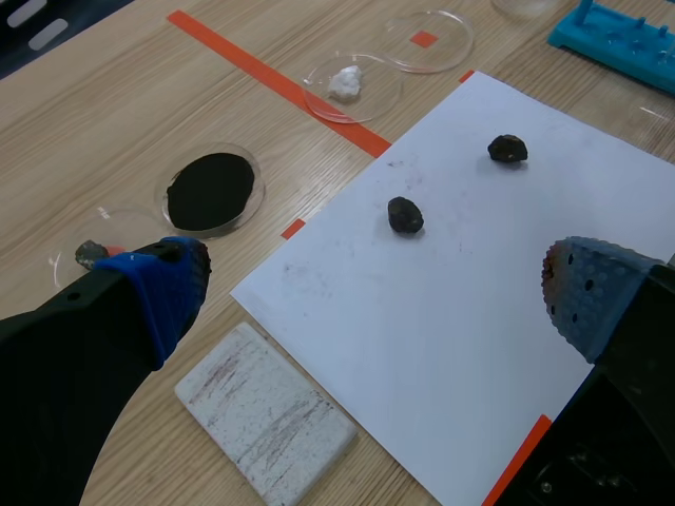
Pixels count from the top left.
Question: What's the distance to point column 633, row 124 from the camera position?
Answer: Approximately 0.339 m.

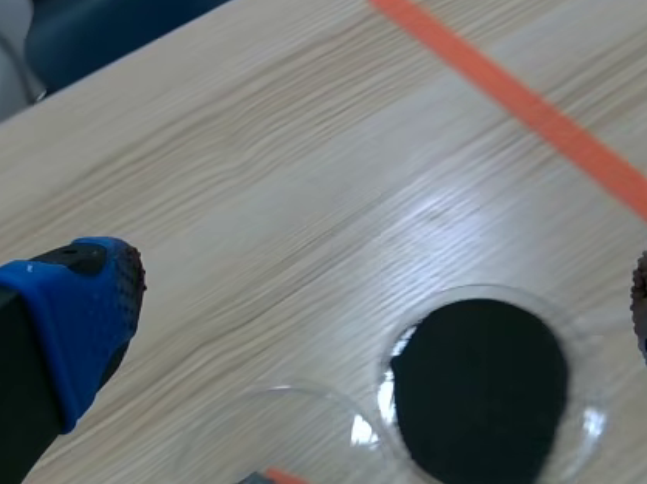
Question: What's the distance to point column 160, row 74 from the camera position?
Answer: Approximately 0.399 m.

